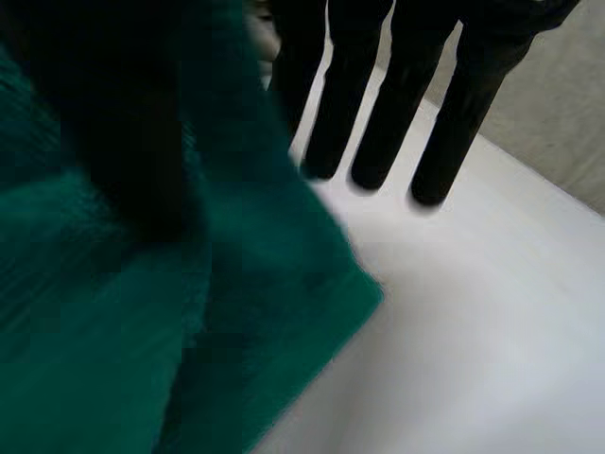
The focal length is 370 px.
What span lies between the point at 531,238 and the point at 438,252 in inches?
4.90

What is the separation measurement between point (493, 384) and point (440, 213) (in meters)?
0.168

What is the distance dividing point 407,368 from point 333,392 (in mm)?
49

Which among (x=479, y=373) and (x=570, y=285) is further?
(x=570, y=285)

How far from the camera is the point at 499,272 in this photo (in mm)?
300

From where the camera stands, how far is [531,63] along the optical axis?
496mm

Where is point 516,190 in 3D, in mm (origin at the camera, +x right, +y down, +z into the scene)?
(257, -39, 436)

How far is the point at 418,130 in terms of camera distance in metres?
0.496

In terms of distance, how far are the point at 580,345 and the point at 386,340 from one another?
0.486ft

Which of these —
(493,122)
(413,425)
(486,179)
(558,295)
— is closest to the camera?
(413,425)

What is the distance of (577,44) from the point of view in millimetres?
454

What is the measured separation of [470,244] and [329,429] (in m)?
0.211

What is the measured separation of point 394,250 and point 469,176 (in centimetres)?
20.0

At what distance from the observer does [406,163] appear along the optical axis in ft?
1.345

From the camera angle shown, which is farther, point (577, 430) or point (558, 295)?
point (558, 295)

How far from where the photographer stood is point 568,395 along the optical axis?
0.222m

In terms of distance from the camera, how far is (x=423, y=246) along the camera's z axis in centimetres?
30.2

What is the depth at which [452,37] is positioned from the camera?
1.888 ft

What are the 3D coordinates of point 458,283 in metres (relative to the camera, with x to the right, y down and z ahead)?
(0.119, 0.044, 0.278)

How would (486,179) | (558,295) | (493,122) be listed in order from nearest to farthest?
(558,295) → (486,179) → (493,122)

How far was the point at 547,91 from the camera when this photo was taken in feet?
1.592

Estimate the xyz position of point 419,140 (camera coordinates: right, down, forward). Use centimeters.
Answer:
(15.1, -10.5, 46.9)

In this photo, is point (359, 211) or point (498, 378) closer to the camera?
point (498, 378)
